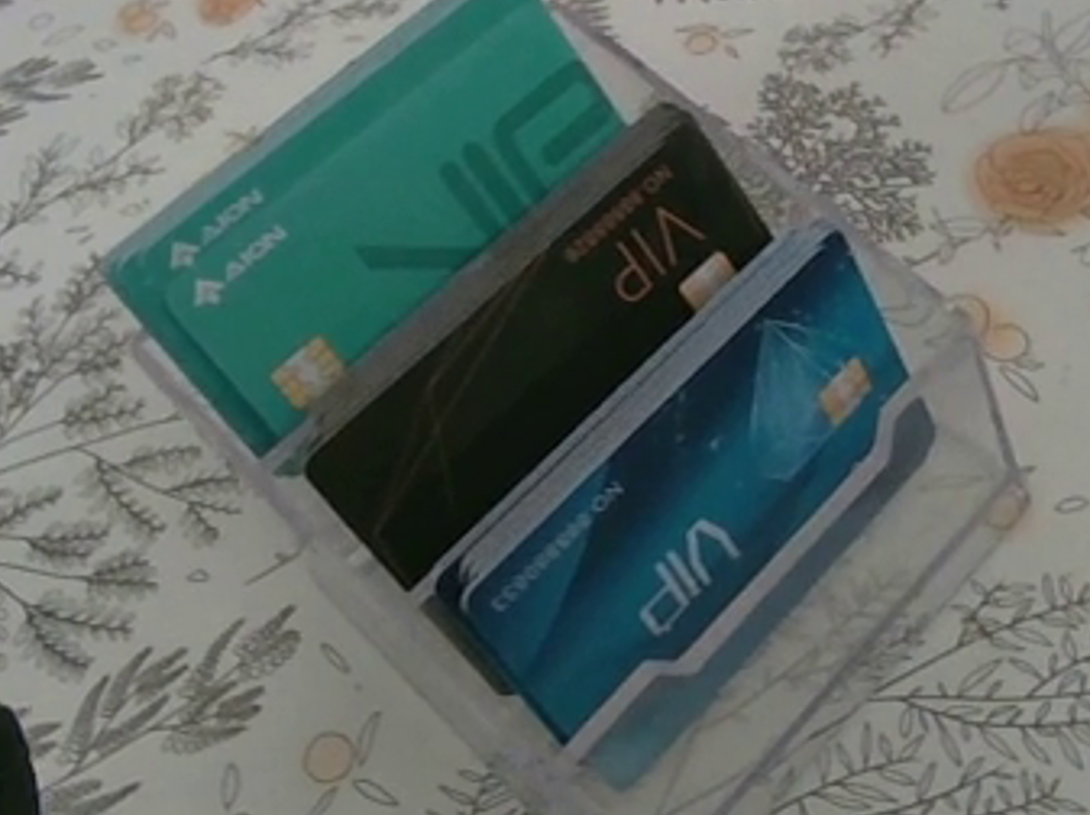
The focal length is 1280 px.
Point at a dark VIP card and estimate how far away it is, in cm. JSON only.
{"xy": [444, 418], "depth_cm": 20.8}
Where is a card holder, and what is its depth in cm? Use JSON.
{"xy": [667, 781], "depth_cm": 21.9}
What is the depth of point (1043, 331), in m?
0.264
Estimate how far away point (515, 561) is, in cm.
19.4
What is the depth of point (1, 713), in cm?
9.2
